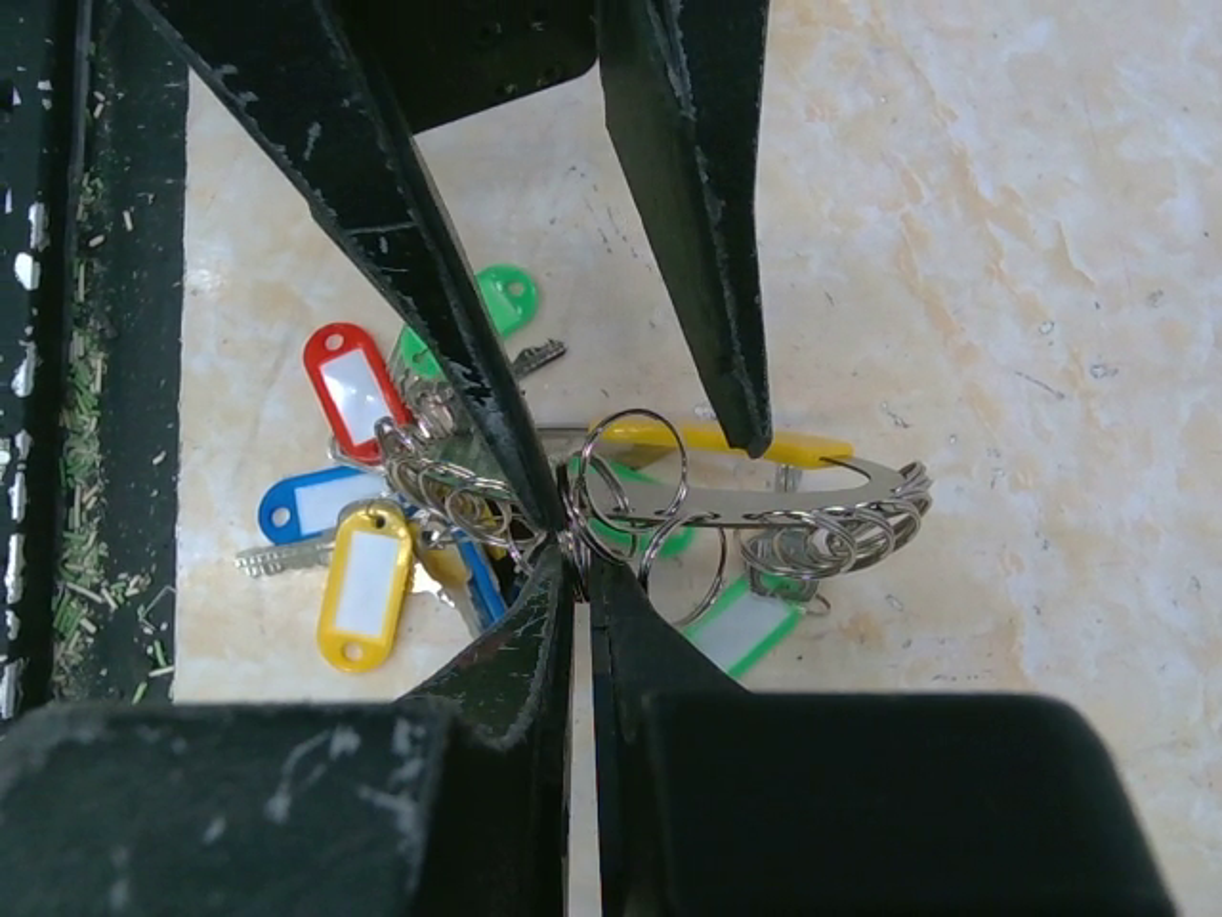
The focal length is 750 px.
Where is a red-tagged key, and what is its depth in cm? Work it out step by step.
Position in the image: (340, 358)
Edge pixels: (324, 407), (387, 375)
Span in the image = √((387 − 324)² + (407 − 375)²) = 71 px
Physical span ≈ 2.2 cm
Depth = focal length × physical span / span in the image = 750 × 2.2 / 71 = 23.2 cm
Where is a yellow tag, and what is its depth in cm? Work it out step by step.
Position in the image: (371, 562)
Edge pixels: (349, 672), (384, 503)
Span in the image = √((384 − 349)² + (672 − 503)²) = 173 px
Physical span ≈ 5.0 cm
Depth = focal length × physical span / span in the image = 750 × 5.0 / 173 = 21.7 cm
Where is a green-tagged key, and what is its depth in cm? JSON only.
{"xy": [506, 287], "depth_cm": 24.4}
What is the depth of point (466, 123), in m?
0.254
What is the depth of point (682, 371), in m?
0.247
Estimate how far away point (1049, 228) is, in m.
0.272
